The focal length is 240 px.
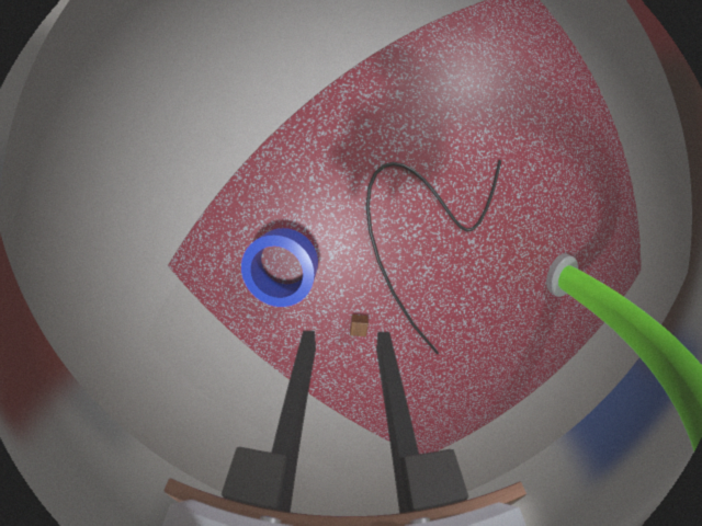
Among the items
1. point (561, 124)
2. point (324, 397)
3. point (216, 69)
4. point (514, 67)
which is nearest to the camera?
point (514, 67)

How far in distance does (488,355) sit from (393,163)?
430mm

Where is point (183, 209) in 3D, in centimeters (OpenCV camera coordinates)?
(-82.0, -26.1, 98.2)

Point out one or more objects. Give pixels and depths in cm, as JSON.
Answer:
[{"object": "cube", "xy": [359, 326], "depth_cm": 37.5}]

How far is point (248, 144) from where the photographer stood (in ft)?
2.949

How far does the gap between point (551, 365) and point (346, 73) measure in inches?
31.98

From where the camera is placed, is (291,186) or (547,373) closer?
(291,186)

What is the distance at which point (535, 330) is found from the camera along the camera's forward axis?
1.394 feet

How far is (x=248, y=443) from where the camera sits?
162.8cm

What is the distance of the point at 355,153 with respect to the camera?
0.316m

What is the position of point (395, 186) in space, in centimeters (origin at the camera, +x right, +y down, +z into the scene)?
(6.3, -10.8, 33.2)

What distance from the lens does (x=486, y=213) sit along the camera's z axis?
34.3cm

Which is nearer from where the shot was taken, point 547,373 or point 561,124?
point 561,124

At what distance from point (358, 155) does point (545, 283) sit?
43.8 cm

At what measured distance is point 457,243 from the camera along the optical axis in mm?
359

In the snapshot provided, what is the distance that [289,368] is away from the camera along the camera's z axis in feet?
1.441

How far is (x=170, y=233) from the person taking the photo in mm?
1019

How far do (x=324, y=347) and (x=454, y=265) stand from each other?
0.268 meters
